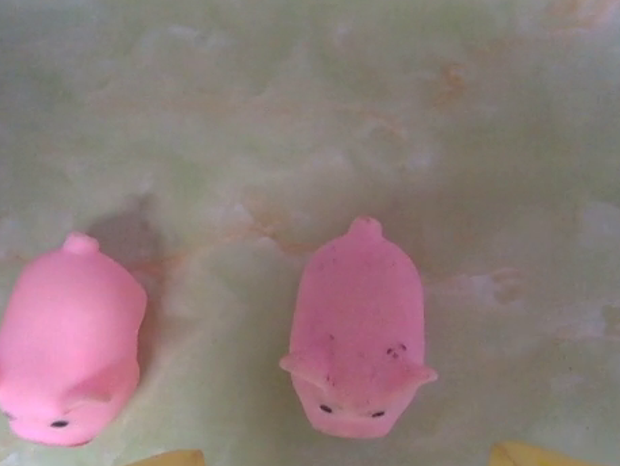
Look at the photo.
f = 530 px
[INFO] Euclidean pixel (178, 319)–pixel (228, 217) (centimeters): 3
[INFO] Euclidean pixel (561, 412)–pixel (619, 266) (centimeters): 4
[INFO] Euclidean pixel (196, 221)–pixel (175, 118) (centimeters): 3
